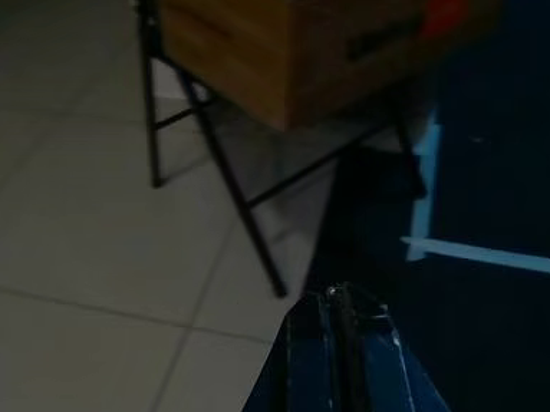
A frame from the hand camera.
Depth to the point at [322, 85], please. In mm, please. The camera sees the point at [322, 85] at a depth of 769 millimetres.
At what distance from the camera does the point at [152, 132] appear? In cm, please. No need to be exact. The z-distance from the camera to the point at [152, 132] is 120 centimetres.
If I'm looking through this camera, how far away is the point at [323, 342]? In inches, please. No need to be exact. The estimated depth of the point at [323, 342] from the camera is 3 inches.
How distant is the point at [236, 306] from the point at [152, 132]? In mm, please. The segment joining the point at [152, 132] and the point at [236, 306] has a length of 393 millimetres.
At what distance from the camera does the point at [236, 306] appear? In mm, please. The z-distance from the camera to the point at [236, 306] is 1076 millimetres.
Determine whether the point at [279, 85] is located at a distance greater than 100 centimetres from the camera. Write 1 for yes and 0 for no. 0
